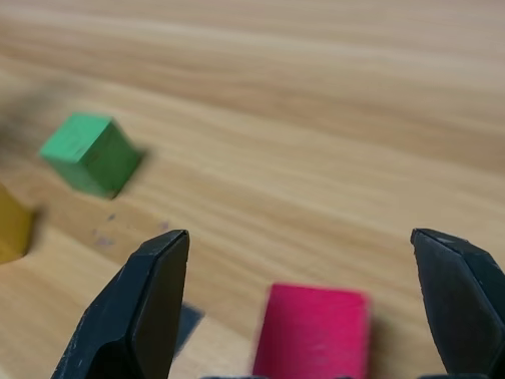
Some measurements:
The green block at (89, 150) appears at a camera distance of 24.0 centimeters.
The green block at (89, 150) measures 5.5 centimeters across.
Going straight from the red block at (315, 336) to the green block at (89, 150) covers 18.3 centimeters.
